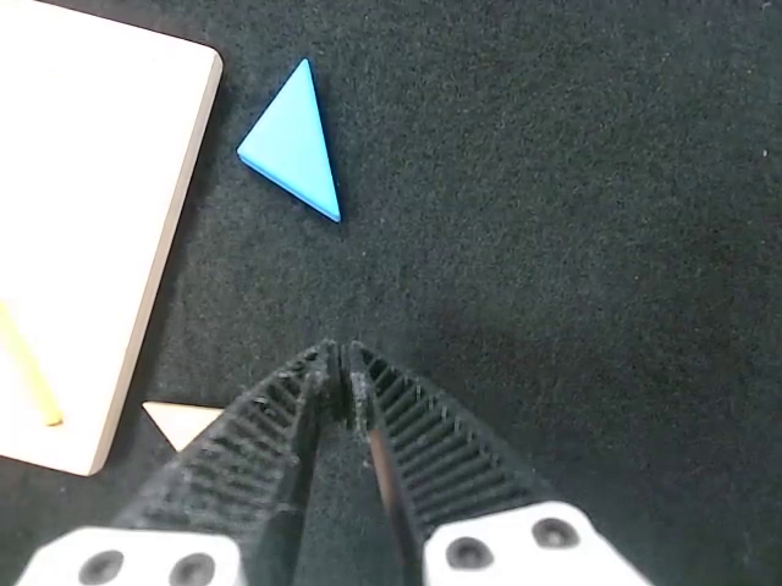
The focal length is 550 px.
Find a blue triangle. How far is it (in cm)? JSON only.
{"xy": [284, 147], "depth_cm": 15.5}
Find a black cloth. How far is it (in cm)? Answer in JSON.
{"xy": [557, 241], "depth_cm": 16.4}
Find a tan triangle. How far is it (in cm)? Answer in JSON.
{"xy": [180, 421], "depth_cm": 14.6}
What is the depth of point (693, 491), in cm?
15.8
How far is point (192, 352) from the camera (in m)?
0.154
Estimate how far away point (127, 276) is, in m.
0.151
